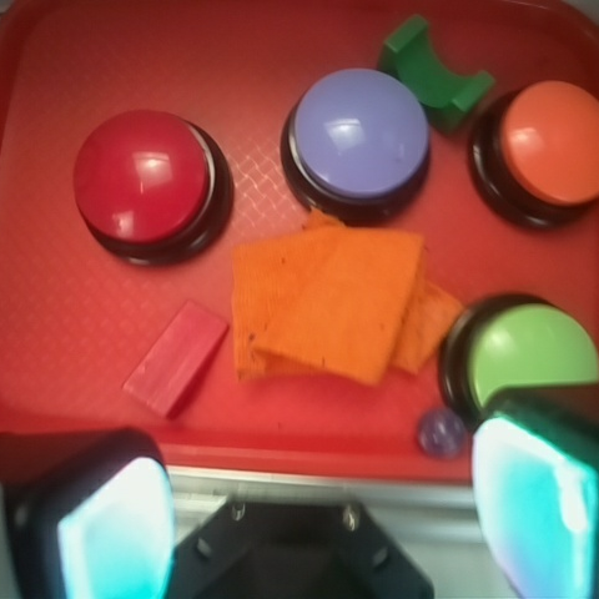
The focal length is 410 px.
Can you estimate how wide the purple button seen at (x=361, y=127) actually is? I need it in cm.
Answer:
7.3 centimetres
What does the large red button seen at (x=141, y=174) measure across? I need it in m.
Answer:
0.073 metres
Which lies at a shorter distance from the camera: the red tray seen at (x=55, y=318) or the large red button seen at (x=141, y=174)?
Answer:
the large red button
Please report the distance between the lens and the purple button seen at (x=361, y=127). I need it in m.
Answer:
0.219 metres
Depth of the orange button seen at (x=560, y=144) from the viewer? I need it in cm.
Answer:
21.9 centimetres
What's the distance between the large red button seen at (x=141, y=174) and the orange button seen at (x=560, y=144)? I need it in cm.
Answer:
22.7 centimetres
